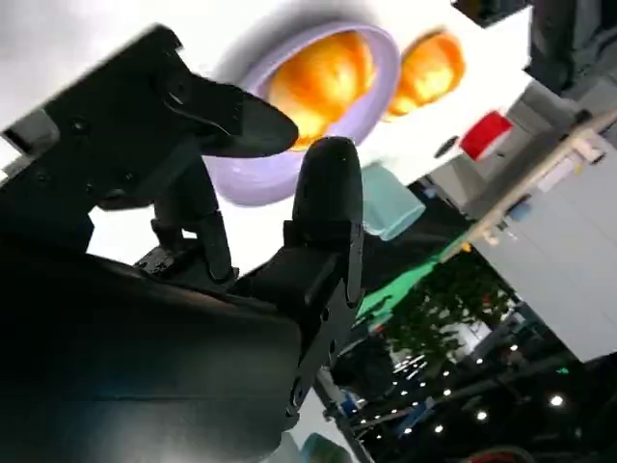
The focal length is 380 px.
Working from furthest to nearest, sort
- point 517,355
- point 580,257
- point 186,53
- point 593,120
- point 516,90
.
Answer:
point 517,355, point 580,257, point 593,120, point 516,90, point 186,53

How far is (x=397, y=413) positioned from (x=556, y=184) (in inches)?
138.86

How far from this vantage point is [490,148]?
2.420ft

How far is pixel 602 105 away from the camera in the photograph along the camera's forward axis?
5.284 feet

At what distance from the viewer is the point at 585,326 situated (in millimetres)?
2335

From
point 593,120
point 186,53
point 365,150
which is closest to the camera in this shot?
point 186,53

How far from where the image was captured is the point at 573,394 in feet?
12.338

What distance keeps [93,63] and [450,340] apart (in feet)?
13.829

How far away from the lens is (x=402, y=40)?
352mm

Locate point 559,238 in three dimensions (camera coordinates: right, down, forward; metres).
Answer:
(1.423, 0.019, 2.126)

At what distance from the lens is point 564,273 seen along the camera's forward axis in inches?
88.02

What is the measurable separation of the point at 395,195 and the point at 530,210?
1.992m

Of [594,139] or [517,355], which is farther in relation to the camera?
[517,355]

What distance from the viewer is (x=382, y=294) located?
110.8 cm

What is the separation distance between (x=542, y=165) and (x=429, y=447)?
378.5 centimetres

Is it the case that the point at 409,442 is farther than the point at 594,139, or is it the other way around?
the point at 409,442

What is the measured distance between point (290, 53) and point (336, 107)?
5.5 cm

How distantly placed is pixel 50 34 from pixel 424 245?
41.62 inches

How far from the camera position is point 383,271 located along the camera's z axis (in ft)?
3.392

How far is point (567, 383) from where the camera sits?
3.816 m

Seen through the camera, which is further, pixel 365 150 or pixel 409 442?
pixel 409 442

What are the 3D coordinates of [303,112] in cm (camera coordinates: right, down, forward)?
(-0.4, -9.1, 27.8)

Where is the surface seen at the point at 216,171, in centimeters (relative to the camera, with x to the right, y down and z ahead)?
(-7.2, -5.0, 29.5)
